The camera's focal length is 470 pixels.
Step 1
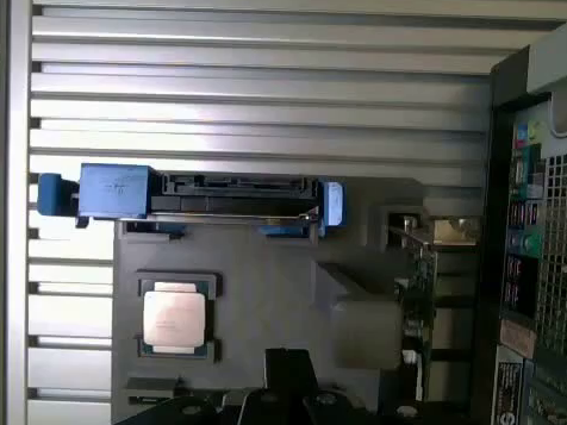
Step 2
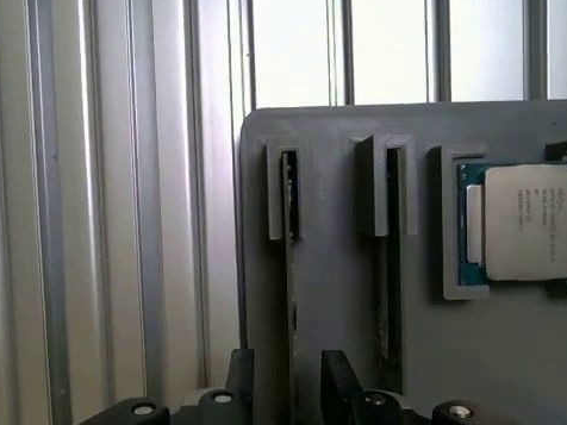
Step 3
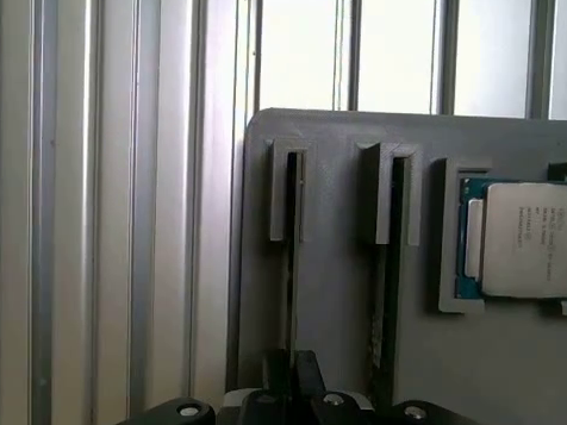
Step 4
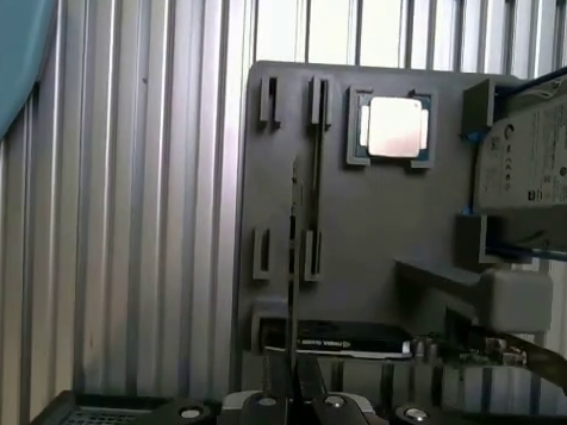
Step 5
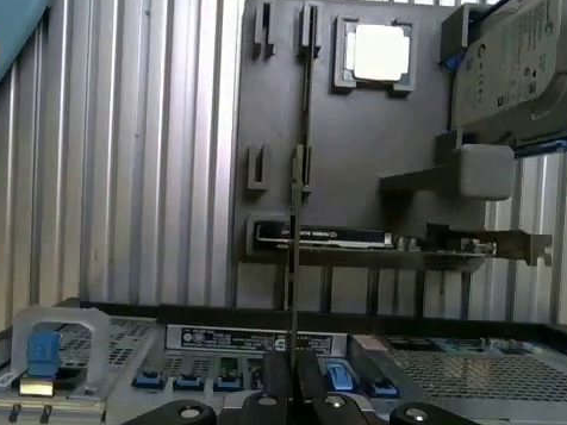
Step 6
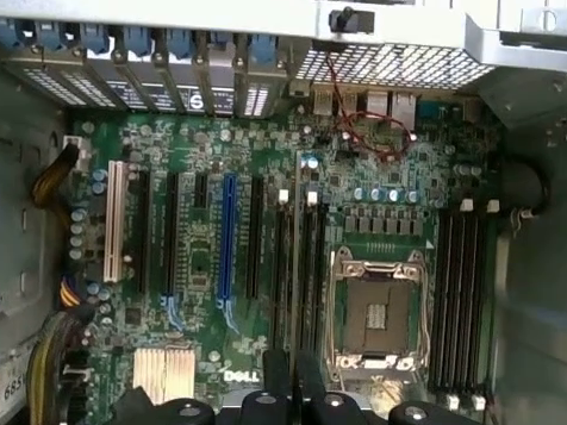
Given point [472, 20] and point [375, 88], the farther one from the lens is point [375, 88].
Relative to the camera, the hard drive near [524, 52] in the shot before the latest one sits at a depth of 303 millimeters.
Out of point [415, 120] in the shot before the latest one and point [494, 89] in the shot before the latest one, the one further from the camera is point [415, 120] in the shot before the latest one.
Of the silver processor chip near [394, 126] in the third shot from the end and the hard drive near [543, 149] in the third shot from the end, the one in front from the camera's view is the hard drive.
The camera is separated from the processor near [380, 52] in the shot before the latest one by 376 millimeters.
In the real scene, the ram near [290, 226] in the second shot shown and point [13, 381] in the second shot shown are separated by 133 millimeters, point to point.
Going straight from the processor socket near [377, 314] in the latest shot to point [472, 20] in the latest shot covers 219 millimeters.
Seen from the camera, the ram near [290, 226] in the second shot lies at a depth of 161 millimeters.
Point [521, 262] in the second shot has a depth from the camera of 177 millimeters.
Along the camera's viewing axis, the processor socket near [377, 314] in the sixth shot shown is 361 millimeters out.
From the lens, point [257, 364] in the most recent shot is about 346 millimeters away.
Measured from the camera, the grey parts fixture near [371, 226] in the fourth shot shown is 357 millimeters away.
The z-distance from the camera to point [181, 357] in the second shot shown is 189 millimeters.
